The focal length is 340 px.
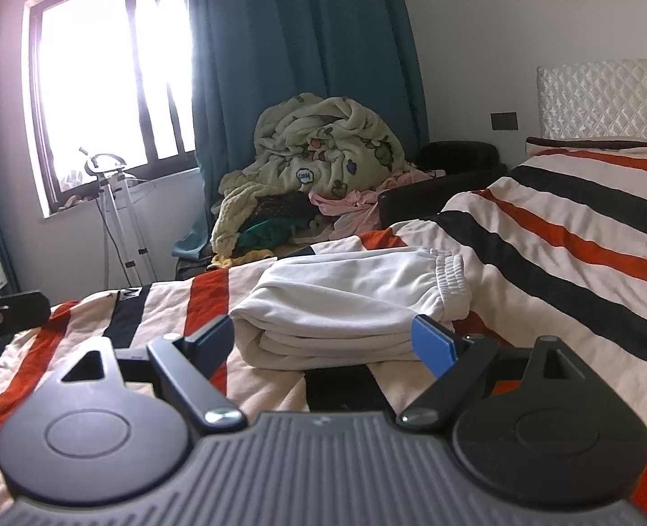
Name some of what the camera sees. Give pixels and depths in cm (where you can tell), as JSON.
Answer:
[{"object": "quilted headboard", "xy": [612, 100]}, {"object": "window", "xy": [110, 73]}, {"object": "striped bedspread", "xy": [567, 249], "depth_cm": 58.3}, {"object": "teal curtain", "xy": [295, 27], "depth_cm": 160.3}]

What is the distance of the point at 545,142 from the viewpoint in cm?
98.4

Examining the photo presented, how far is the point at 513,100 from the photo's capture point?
1278 mm

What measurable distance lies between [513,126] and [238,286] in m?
1.459

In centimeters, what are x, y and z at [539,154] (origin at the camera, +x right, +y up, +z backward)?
(76.2, 36.8, -95.9)

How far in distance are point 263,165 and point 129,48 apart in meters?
1.200

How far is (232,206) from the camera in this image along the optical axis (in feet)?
4.713

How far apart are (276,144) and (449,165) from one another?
3.149 feet

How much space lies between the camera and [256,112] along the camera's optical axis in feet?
5.489

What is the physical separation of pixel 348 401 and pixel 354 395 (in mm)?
12

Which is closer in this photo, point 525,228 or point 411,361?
point 411,361

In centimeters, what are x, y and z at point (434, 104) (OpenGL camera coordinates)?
(70.5, 99.2, -187.5)

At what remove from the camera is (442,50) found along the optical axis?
62.91 inches

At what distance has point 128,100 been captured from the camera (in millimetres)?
1603

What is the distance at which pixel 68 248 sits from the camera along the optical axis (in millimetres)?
1581

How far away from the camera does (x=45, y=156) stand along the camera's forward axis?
1.481 meters

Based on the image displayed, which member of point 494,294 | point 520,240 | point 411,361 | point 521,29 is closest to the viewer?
point 411,361

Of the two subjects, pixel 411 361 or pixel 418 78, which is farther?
pixel 418 78
